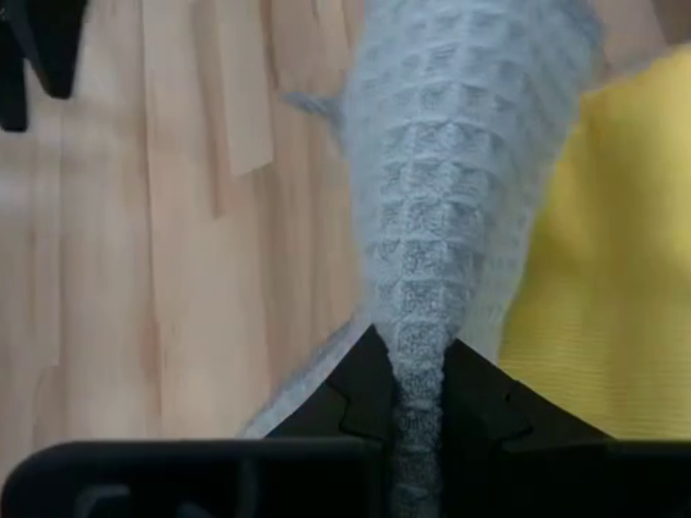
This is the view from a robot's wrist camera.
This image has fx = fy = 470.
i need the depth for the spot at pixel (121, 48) 0.497 meters.
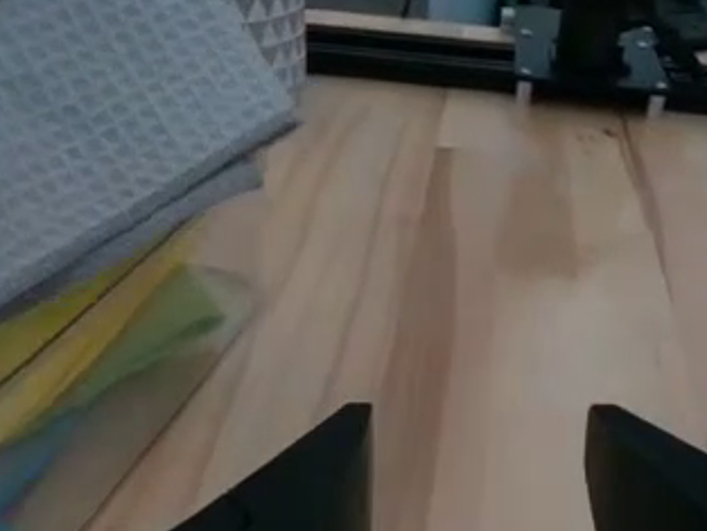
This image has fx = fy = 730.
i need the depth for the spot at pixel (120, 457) 0.284 meters.
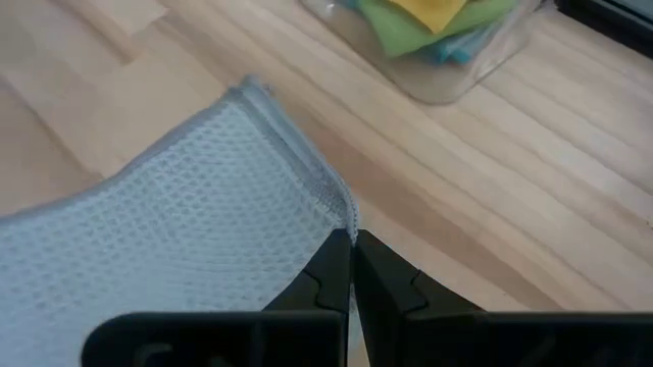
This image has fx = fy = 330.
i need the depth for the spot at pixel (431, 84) 0.269 meters.
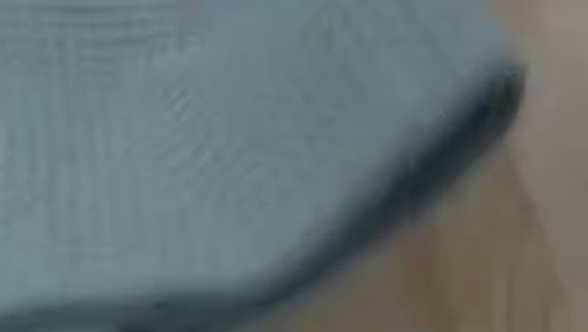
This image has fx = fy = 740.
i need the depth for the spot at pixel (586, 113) 0.355 meters.
